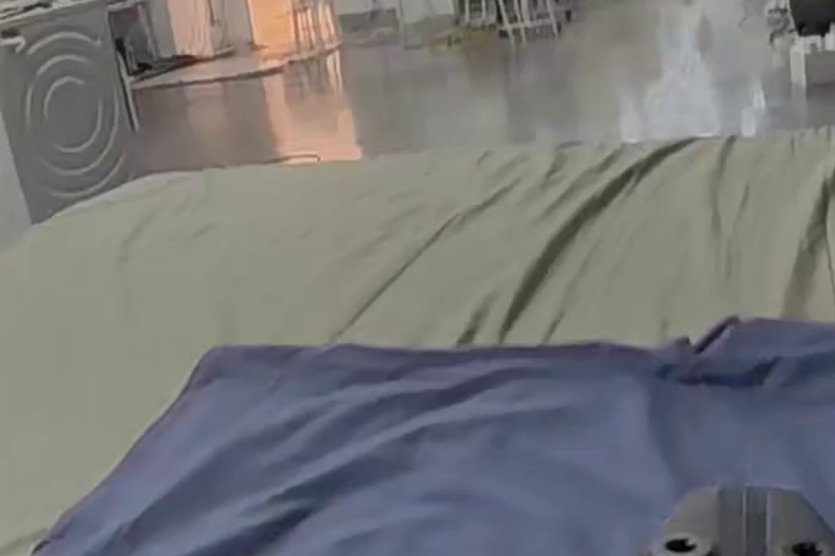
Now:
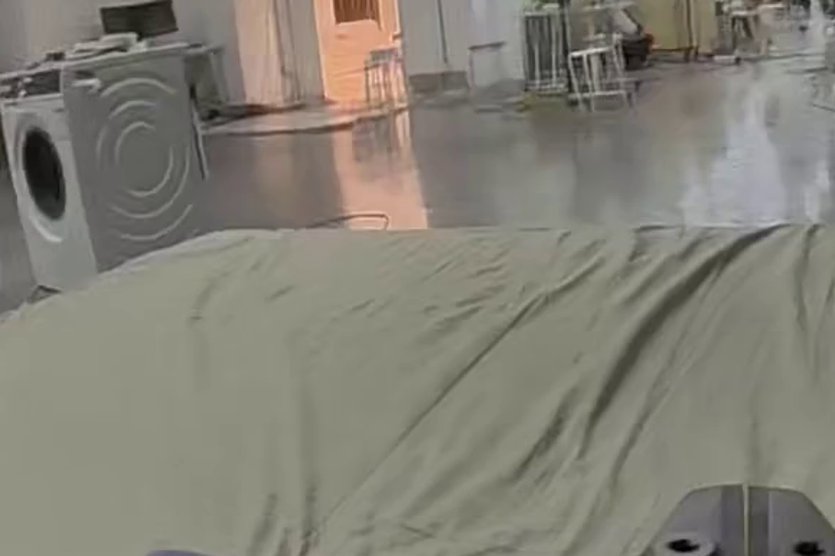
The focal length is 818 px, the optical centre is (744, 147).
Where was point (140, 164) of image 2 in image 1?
[69, 120]
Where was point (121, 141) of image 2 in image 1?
[50, 98]
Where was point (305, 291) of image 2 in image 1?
[230, 226]
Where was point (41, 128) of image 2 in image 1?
out of view
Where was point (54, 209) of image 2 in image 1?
out of view
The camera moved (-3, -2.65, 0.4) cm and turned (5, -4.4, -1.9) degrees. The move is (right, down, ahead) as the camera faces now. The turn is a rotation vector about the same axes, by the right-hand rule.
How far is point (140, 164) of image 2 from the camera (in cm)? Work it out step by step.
In image 1: (69, 120)
Lens distortion: too large to triangulate
Depth by eye ≈ 237.8 cm
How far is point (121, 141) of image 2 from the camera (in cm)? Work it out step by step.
In image 1: (50, 98)
Lens distortion: too large to triangulate
Depth by eye ≈ 230.1 cm
